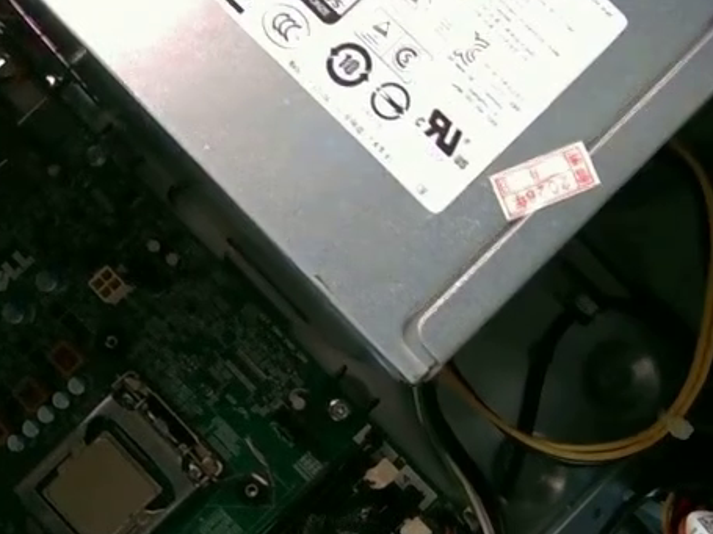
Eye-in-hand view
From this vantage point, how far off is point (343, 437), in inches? ~8.9 in.
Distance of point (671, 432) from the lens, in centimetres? ~17.3 cm.
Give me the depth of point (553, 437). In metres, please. ~0.245 m.
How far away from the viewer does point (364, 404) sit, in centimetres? ~23.7 cm.
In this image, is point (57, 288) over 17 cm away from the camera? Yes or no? Yes.
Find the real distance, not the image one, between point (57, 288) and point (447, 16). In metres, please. ~0.182 m.
